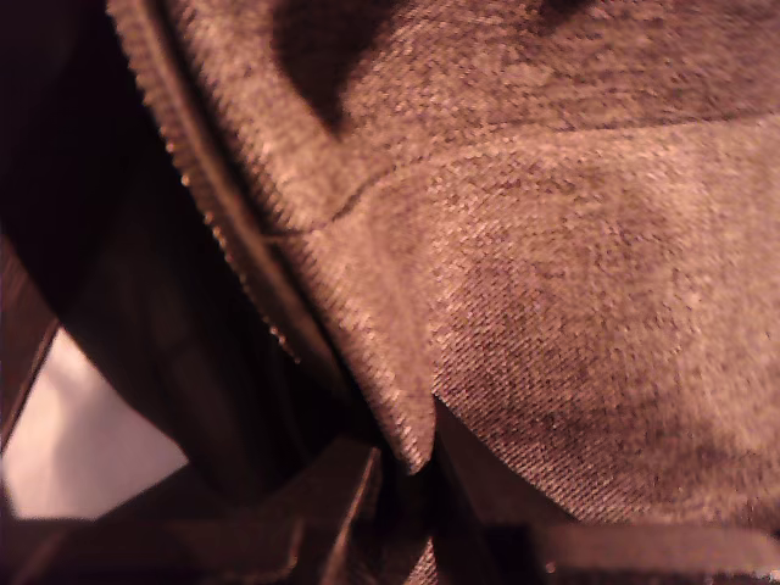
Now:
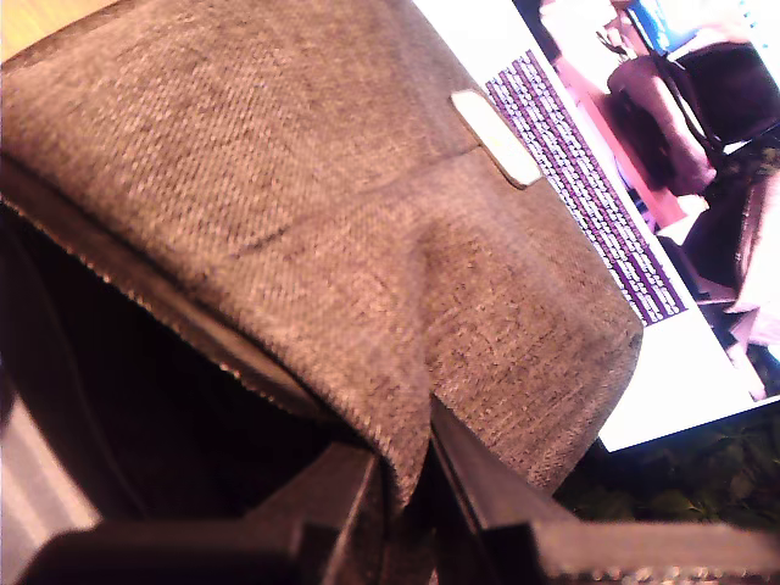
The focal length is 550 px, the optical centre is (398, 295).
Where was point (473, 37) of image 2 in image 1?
out of view
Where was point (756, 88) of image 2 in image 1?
out of view
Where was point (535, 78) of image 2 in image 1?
out of view
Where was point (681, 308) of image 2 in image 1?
out of view
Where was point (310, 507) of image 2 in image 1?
on the gripper
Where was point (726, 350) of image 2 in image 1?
out of view
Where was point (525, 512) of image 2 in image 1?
on the gripper
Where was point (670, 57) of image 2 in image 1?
out of view
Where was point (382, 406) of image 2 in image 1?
moved
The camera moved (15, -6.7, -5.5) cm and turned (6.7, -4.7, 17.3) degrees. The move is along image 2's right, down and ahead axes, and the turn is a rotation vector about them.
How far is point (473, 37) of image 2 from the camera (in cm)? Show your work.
Match in image 1: out of view, so can't triangulate
Depth ≈ 52.0 cm
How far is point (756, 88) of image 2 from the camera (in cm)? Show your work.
Match in image 1: out of view, so can't triangulate
Depth ≈ 43.5 cm
